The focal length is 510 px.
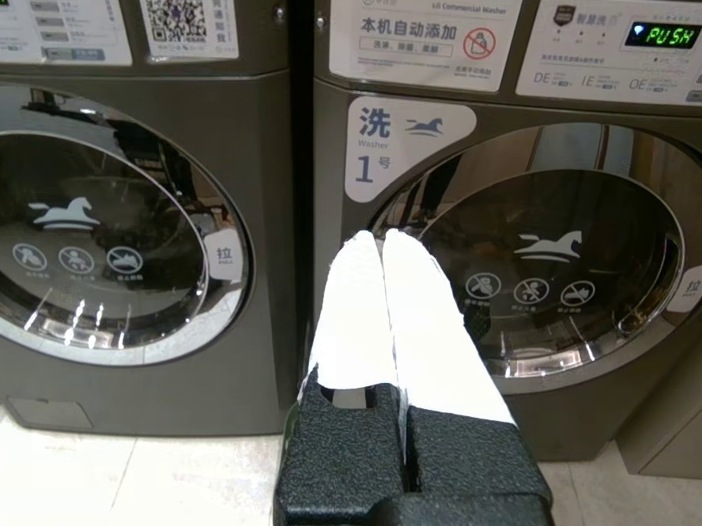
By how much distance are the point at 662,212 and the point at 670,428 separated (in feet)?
2.06

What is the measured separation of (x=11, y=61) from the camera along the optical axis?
0.57 meters

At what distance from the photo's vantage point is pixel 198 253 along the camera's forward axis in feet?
2.62

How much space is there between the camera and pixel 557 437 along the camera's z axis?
111.3cm

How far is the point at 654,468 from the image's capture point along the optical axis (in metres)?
1.19

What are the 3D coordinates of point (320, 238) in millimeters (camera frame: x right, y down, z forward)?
(-47, -38, 769)

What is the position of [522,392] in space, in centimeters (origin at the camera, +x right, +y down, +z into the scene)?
(31.3, 23.8, 95.2)

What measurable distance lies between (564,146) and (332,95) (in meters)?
0.28

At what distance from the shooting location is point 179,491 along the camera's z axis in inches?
42.66

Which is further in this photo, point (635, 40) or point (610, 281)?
point (610, 281)

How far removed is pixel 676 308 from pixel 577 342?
0.16 metres

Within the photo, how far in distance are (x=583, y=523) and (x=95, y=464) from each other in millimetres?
1071

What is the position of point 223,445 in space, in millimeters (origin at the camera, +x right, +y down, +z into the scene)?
(-294, 417, 1165)

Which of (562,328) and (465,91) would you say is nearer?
(465,91)

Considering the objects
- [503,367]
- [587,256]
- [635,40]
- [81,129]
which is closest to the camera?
[635,40]

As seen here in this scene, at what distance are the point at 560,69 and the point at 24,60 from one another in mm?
588

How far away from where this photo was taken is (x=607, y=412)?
3.461 feet

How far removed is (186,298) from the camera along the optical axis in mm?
867

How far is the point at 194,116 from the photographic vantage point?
2.066 feet

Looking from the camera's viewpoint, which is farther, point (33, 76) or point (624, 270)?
point (624, 270)

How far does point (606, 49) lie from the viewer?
536 millimetres

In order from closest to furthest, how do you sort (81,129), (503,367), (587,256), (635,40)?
(635,40)
(81,129)
(587,256)
(503,367)

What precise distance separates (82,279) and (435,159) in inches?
23.26
